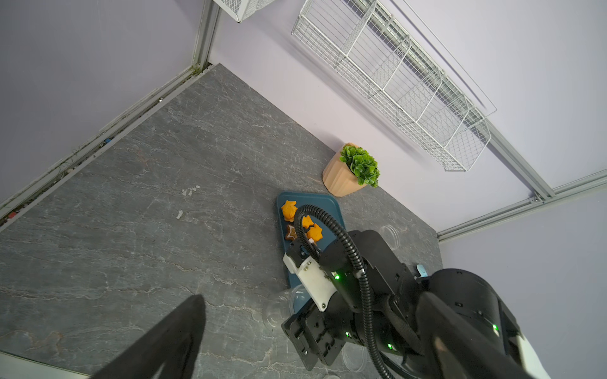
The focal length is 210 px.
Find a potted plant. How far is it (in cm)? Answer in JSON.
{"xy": [351, 171], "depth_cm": 58.8}
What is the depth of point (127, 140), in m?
0.419
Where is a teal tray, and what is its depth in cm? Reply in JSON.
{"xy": [325, 201], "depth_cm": 65.0}
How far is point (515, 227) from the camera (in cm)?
79.7
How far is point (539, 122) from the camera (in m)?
0.596
